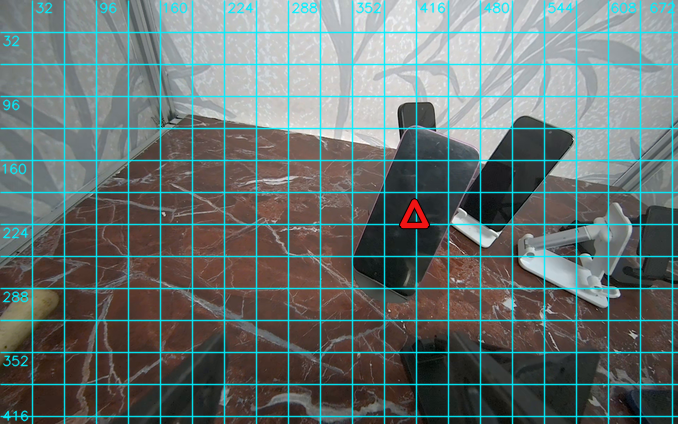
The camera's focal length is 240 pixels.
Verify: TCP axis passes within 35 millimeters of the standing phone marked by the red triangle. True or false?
False.
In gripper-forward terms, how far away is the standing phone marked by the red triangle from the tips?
That'd be 138 millimeters.
